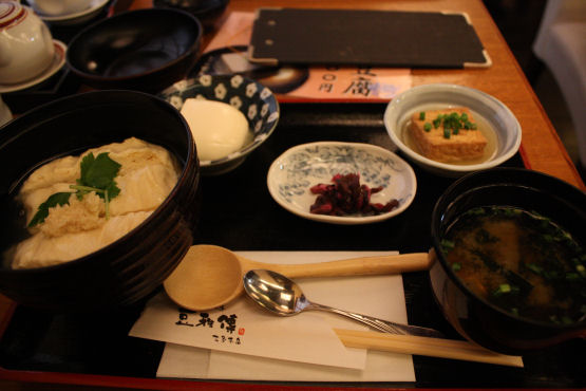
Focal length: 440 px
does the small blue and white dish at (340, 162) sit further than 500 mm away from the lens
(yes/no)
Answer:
no
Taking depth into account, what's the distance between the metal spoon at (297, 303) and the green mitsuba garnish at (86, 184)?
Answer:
Straight line: 14.4 cm.
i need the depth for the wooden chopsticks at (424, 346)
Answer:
Maybe 24.4 cm.
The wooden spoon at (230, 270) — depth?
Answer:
Roughly 28.3 cm from the viewpoint.
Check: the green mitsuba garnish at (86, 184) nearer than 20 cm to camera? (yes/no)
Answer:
no
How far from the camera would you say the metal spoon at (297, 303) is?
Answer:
I'd say 26.6 cm.
